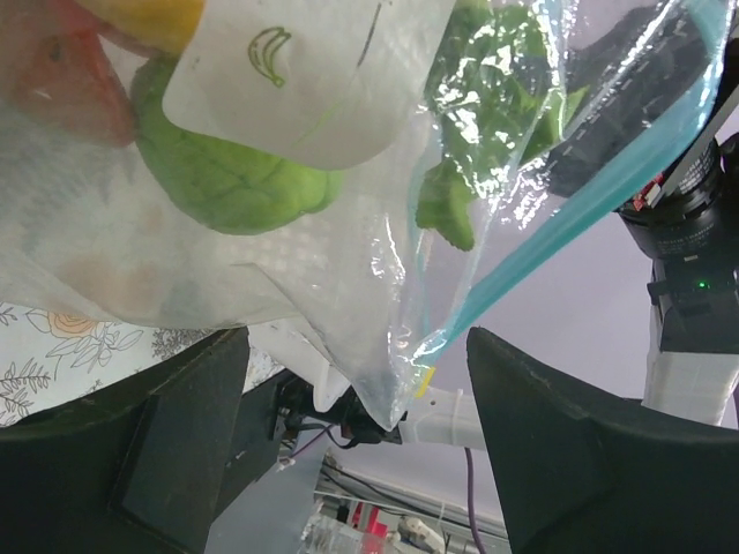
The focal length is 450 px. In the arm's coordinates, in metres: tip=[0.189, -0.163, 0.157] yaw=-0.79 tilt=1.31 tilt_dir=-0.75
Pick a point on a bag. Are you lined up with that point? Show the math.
Bag: at (260, 114)
Going straight down, the gripper lands at: (6, 257)
Gap right in the image ≈ -0.012 m (measured parallel to the ground, though from here the point appears right of the landing spot)
Gap up in the image ≈ 0.081 m
Image right, in the arm's axes = (cos(yaw), sin(yaw)) = (cos(-0.79), sin(-0.79)) = (0.704, -0.710)
Image up, in the arm's axes = (-sin(yaw), cos(yaw)) = (0.710, 0.704)
Move = gap right × image right + gap up × image up = -0.012 × (0.704, -0.710) + 0.081 × (0.710, 0.704) = (0.049, 0.066) m
New position = tip + move = (0.189, -0.163) + (0.049, 0.066) = (0.238, -0.097) m
Length of the move = √(0.049² + 0.066²) = 0.082 m
Lined up (within 0.02 m)? 0.082 ≥ 0.02, so no
